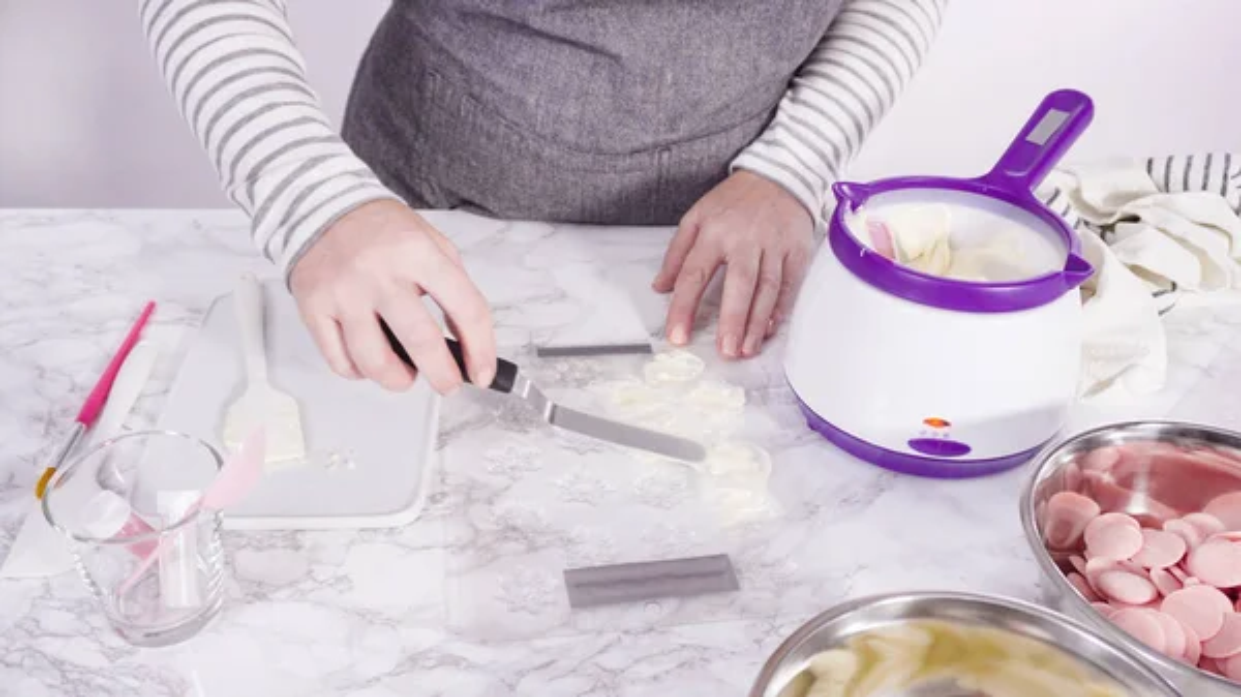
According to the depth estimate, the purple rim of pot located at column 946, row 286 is 104 cm from the camera.
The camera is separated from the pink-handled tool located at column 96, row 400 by 112 cm.
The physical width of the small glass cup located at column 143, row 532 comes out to 8 cm.
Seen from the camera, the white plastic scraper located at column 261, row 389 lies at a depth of 113 cm.
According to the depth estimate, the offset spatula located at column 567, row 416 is 113 cm from the camera.
